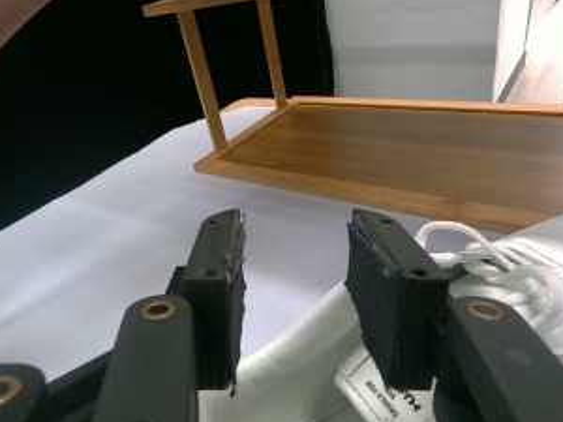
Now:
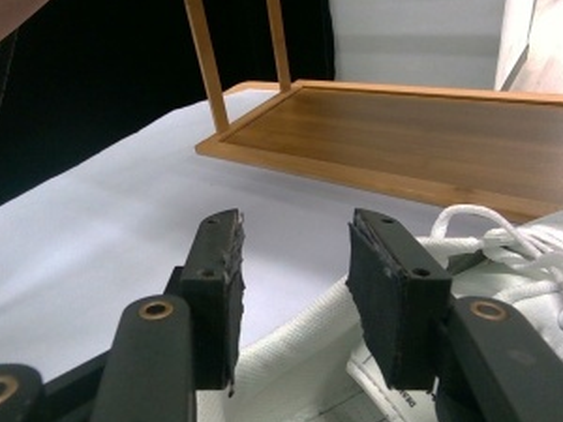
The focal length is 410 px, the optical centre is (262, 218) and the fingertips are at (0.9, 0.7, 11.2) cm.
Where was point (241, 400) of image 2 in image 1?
[233, 413]
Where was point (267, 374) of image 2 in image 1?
[257, 388]
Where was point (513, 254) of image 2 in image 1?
[490, 267]
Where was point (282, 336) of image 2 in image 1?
[279, 344]
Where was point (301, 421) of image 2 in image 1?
out of view
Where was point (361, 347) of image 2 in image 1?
[349, 359]
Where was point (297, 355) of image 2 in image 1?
[287, 368]
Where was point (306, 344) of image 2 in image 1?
[301, 353]
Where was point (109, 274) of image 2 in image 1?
[109, 291]
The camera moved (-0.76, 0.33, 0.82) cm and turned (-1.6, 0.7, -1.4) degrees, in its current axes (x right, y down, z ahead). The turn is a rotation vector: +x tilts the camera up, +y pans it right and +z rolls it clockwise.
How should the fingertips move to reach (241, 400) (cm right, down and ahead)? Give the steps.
Same point in image 1: (233, 413)
Lens distortion: small
Corrected for the turn = (233, 413) rotated by (1.6, -0.7, 1.4) degrees = (224, 399)
Parallax in x = 224 - 241 = -17 px
Pixels from centre = 224 - 262 = -38 px
Depth = (focal length * move right - pixels from centre * move ahead) / parallax = (410 * (-0.76) - (-38) * 0.82) / (-17) = (-311.6 - (-31.16)) / (-17) = -280.44 / (-17) = 16.5 cm
Right of the camera = (x - centre x) * depth / focal length = (241 - 262) * 16.5 / 410 = -0.8 cm
Down from the camera = (y - centre y) * depth / focal length = (400 - 218) * 16.5 / 410 = 7.3 cm
Offset = (right, down, depth) - fingertips = (-0.8, 7.3, 16.5) - (0.9, 0.7, 11.2) = (-1.7, 6.6, 5.3) cm
Between the fingers? no
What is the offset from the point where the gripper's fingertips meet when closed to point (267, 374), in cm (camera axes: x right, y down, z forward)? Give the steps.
Same point in image 1: (257, 388)
Lens distortion: small
Corrected for the turn = (257, 388) rotated by (1.6, -0.7, 1.4) degrees = (248, 375)
Parallax in x = 248 - 267 = -19 px
Pixels from centre = 248 - 262 = -14 px
Depth = (focal length * move right - pixels from centre * move ahead) / parallax = (410 * (-0.76) - (-14) * 0.82) / (-19) = (-311.6 - (-11.48)) / (-19) = -300.12 / (-19) = 15.8 cm
Right of the camera = (x - centre x) * depth / focal length = (267 - 262) * 15.8 / 410 = 0.2 cm
Down from the camera = (y - centre y) * depth / focal length = (374 - 218) * 15.8 / 410 = 6.0 cm
Offset = (right, down, depth) - fingertips = (0.2, 6.0, 15.8) - (0.9, 0.7, 11.2) = (-0.7, 5.3, 4.6) cm
Between the fingers? no
